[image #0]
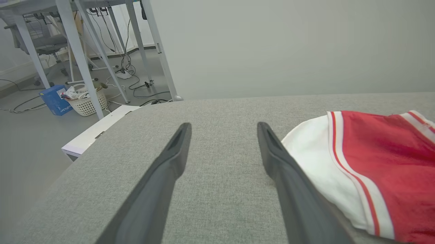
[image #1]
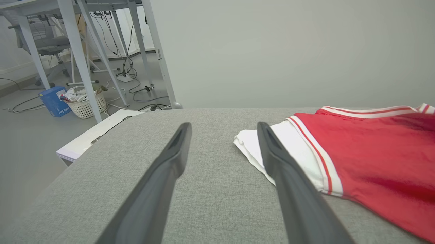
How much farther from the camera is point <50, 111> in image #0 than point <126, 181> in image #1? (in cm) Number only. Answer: 109.3
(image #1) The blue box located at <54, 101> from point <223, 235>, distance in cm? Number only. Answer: 155.4
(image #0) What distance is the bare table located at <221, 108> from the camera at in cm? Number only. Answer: 34.5
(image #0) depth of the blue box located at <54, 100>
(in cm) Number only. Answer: 115.0
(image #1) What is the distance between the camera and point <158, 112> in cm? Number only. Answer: 41.5
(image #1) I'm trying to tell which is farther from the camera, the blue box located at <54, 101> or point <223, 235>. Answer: blue box located at <54, 101>
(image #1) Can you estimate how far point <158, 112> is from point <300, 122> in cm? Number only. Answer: 32.1
